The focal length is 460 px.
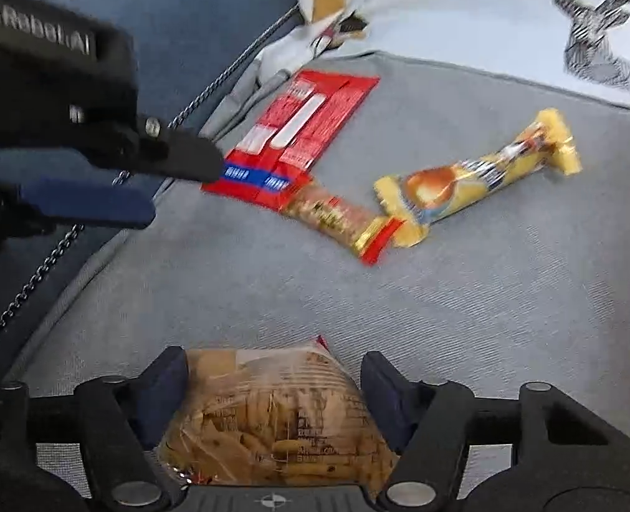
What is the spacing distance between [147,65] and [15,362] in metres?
0.19

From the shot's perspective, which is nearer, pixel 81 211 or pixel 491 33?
pixel 81 211

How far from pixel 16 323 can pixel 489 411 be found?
22.7cm

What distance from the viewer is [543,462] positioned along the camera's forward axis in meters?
0.06

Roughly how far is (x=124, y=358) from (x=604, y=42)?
45.0 centimetres

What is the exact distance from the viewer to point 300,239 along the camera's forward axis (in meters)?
0.25

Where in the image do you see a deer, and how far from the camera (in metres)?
[597,37], 0.334 metres

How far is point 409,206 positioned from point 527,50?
0.23 m

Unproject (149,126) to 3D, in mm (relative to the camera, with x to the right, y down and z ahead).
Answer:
(-49, -39, 130)

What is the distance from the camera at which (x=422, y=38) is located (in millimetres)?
375

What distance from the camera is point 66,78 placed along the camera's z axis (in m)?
0.08

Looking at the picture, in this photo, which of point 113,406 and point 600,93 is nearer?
point 113,406

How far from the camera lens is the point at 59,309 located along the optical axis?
0.23 meters

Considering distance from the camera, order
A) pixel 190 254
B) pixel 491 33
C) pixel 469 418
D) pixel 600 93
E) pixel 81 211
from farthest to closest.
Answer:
pixel 491 33 > pixel 600 93 > pixel 190 254 > pixel 81 211 > pixel 469 418

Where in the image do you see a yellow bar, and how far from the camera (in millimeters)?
(479, 178), 228 millimeters

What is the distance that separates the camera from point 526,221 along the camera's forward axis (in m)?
0.23

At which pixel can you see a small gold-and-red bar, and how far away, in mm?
[342,218], 242 mm

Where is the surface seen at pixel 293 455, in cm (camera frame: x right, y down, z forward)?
(-0.5, 5.1, 11.2)

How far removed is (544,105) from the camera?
11.50 inches

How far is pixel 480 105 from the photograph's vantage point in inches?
11.82

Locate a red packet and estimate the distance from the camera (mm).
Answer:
(311,125), 298 mm
